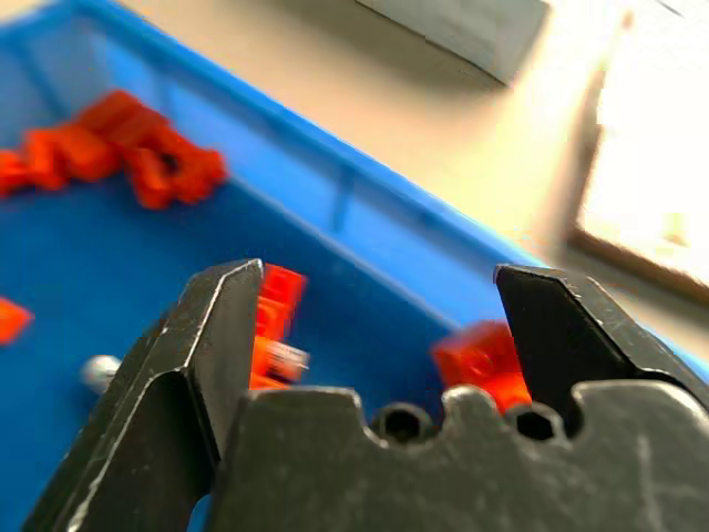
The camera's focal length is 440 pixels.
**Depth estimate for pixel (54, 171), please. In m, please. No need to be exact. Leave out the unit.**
0.23

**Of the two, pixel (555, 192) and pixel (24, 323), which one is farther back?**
pixel (555, 192)

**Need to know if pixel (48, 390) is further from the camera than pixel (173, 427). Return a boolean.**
True

